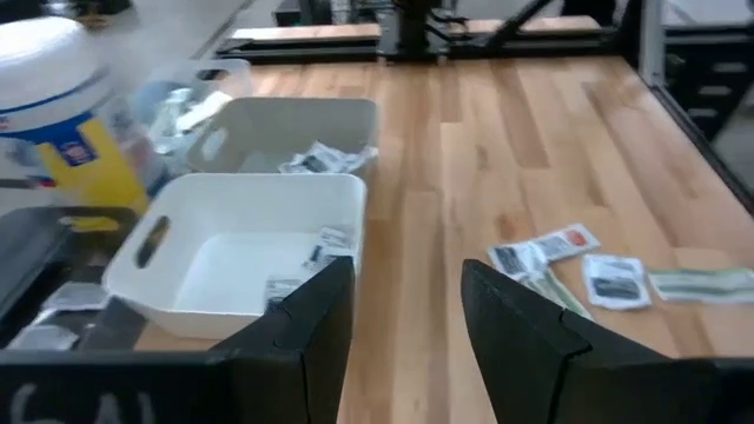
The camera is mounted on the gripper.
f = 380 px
Q: Tell me the horizontal and vertical moves to align the end effector with the green-and-white strip packet at (723, 286).
A) 30 cm to the right, 12 cm down B) 30 cm to the left, 12 cm down C) 30 cm to the left, 12 cm up D) 30 cm to the right, 12 cm up
A: A
Q: fingertips to the white bin at (244, 219), forward component along the gripper's axis only?
A) 57 cm B) 28 cm
A: B
Q: Determine the left-right offset of the white bin at (244, 219) from the fingertips.
A) 15 cm to the left B) 15 cm to the right
A: A
Q: Advance the TCP 50 cm along its approach direction: would it remain short of the green-and-white strip packet at (723, 286)?
A) Yes B) No
A: B
